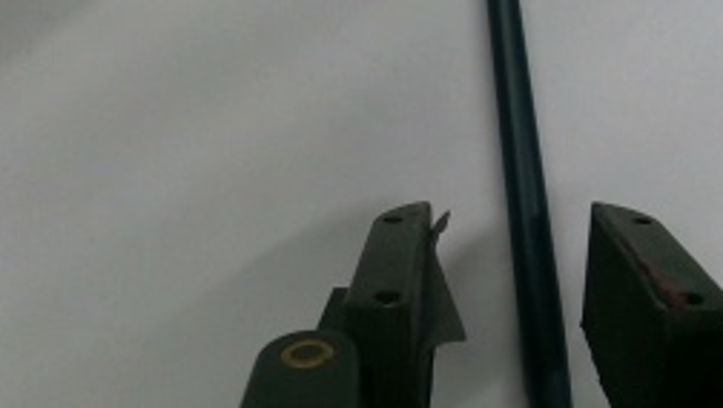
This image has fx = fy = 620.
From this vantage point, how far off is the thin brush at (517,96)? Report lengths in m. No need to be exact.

0.11 metres

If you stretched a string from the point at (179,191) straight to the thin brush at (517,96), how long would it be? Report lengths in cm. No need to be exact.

7 centimetres

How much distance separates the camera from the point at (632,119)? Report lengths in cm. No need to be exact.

11 centimetres

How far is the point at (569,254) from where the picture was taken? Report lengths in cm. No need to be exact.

11 centimetres

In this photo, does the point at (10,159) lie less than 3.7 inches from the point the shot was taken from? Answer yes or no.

no

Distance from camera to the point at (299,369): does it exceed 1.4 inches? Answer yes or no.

yes

